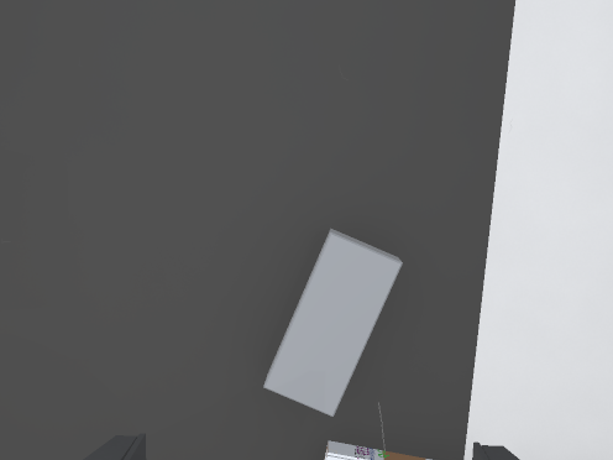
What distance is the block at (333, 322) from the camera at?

Maybe 22.7 centimeters.

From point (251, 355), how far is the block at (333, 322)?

roughly 4.1 centimeters

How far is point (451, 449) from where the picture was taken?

Depth: 24.7 centimeters.

